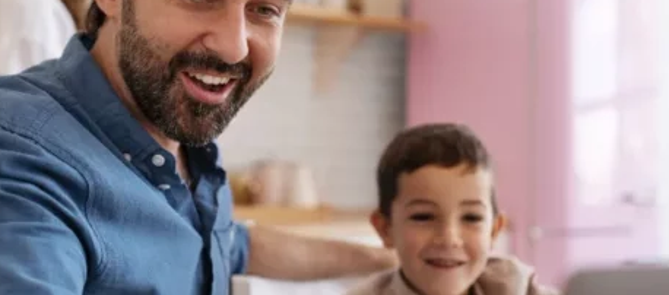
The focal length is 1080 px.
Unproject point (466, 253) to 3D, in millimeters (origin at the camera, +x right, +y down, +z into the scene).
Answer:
(159, 127, 1310)

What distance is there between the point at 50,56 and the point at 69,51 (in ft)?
2.11

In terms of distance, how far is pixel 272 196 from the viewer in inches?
134

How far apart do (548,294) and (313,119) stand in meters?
2.53

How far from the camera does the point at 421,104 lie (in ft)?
13.1

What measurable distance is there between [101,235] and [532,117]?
2.89 meters

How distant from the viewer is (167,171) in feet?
3.42

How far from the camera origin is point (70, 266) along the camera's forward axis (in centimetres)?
80

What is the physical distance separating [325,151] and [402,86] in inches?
18.5

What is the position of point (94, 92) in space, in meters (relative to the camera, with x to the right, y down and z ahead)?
(-0.23, -0.05, 1.02)

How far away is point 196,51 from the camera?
1.03 meters

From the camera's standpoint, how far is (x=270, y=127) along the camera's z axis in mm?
3707

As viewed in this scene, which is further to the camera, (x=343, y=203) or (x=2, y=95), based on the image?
(x=343, y=203)

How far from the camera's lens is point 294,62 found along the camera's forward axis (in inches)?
150

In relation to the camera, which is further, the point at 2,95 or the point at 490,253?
the point at 490,253

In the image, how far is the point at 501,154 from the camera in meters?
3.73

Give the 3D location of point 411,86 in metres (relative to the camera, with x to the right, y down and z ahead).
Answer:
(0.28, -0.23, 4.06)

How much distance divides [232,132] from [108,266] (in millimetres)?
2668

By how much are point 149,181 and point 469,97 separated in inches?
114

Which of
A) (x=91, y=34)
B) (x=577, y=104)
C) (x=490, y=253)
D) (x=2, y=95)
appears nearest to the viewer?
(x=2, y=95)

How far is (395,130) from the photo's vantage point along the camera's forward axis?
13.6 ft

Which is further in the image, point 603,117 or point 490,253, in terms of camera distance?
point 603,117

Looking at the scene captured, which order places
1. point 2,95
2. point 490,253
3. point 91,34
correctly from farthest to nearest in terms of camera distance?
1. point 490,253
2. point 91,34
3. point 2,95
